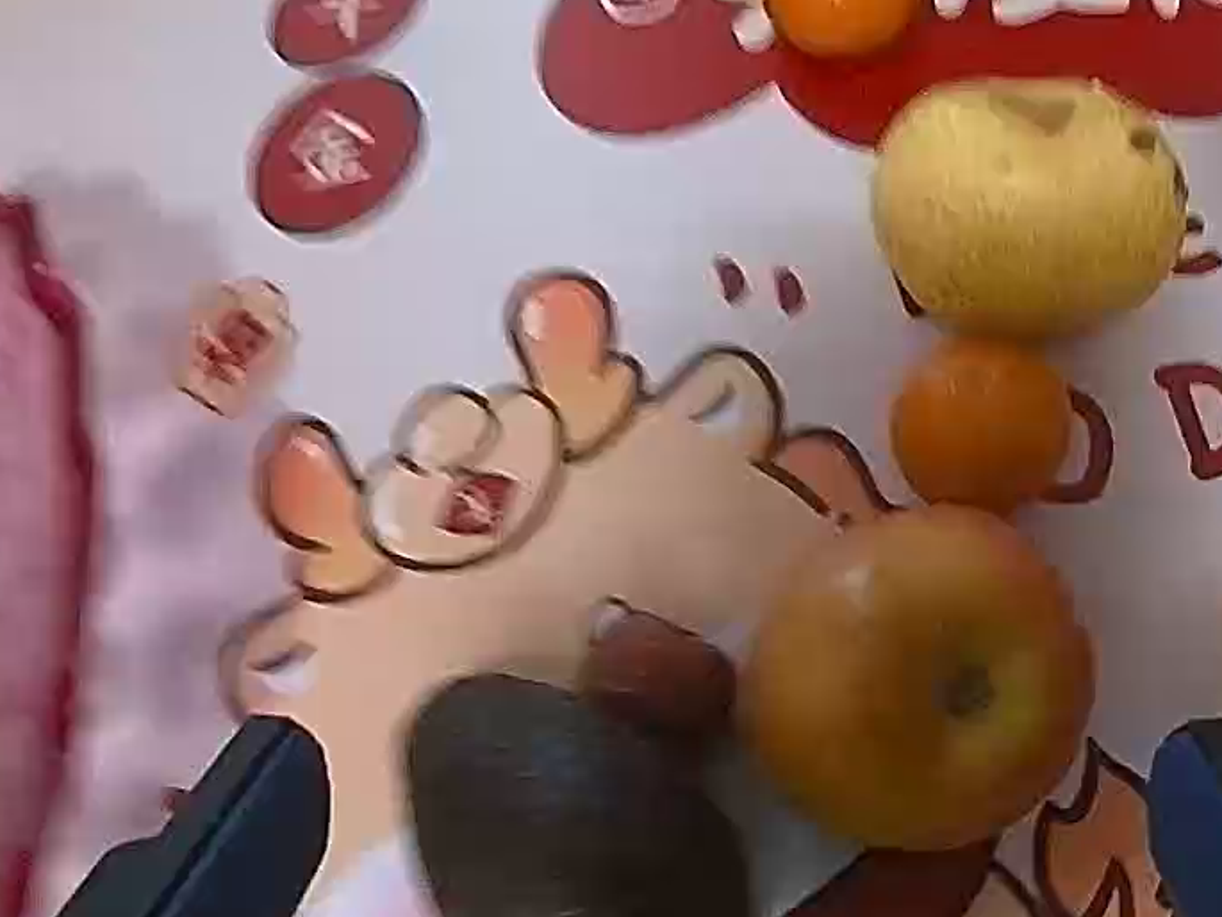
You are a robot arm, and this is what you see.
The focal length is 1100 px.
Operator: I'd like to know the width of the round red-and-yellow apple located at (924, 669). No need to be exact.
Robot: 6 cm.
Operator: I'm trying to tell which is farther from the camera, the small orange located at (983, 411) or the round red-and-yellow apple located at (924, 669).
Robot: The small orange.
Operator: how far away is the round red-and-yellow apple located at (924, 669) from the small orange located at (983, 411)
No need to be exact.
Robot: 7 cm.
